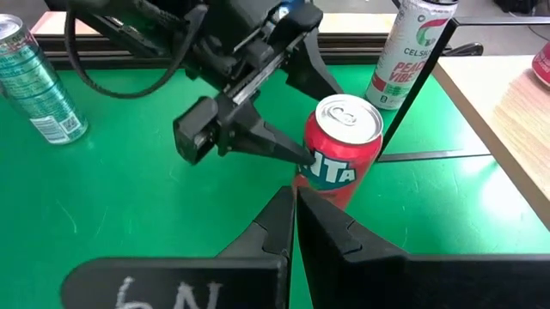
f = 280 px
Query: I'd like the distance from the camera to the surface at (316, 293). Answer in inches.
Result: 3.2 inches
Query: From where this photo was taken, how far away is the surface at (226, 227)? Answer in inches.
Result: 11.3 inches
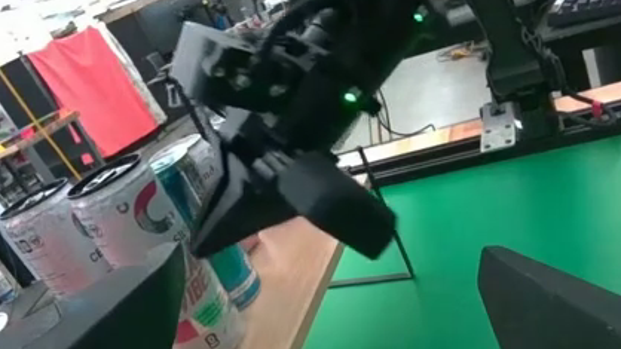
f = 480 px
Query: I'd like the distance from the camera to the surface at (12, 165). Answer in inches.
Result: 139.3 inches
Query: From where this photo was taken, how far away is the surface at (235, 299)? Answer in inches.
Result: 15.4 inches
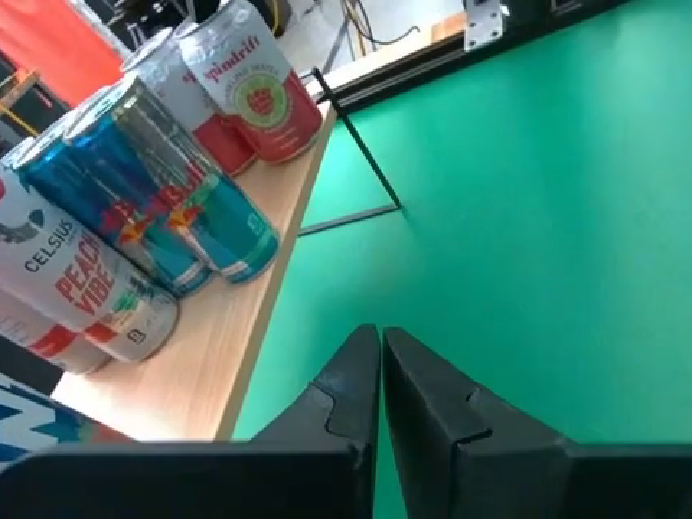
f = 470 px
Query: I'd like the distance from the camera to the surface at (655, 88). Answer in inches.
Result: 17.4 inches
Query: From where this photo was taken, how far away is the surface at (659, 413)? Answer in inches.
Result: 11.1 inches
